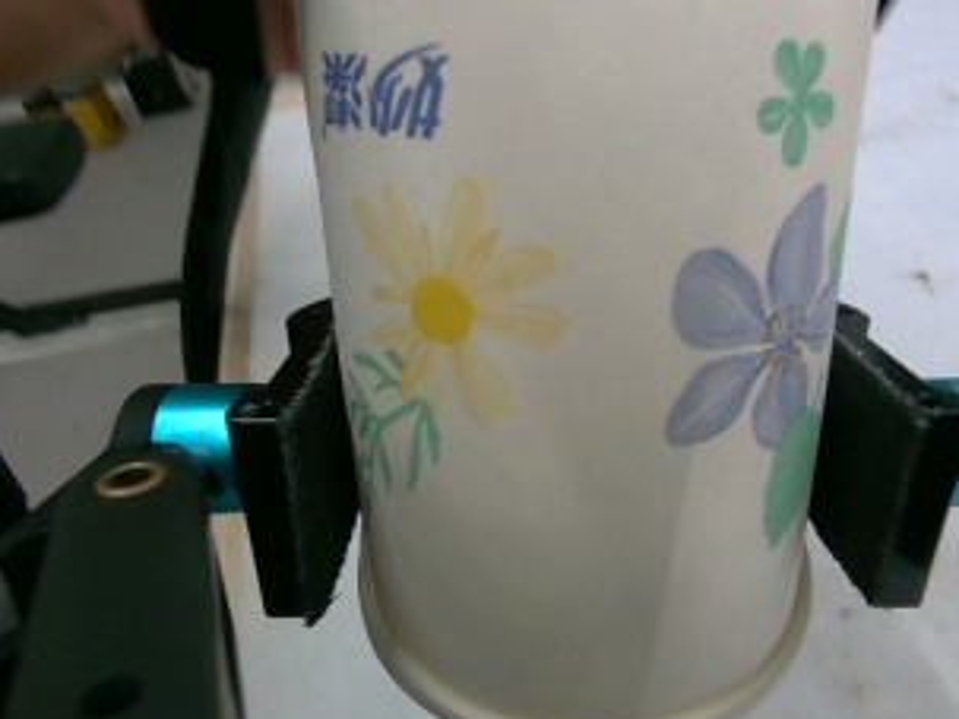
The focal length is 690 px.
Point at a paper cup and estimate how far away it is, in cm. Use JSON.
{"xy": [587, 150], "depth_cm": 6.1}
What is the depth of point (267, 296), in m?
0.29
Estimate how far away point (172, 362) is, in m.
1.28
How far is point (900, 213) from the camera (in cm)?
29.3
